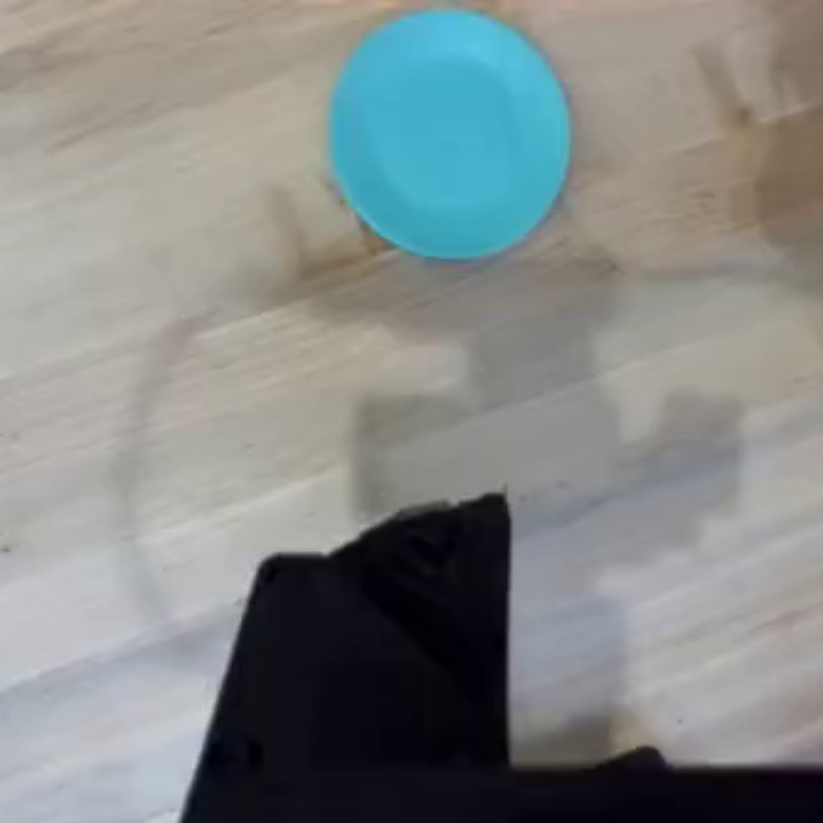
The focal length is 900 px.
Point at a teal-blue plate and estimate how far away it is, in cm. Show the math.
Position in the image: (449, 129)
Edge pixels: (328, 135), (570, 135)
Span in the image = 570 - 328 = 242 px
Actual span: about 11.5 cm
Distance from the camera = focal length * actual span / span in the image = 900 * 11.5 / 242 = 42.8 cm
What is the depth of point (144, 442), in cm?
43.4
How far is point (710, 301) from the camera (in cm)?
45.9
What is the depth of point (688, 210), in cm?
45.3
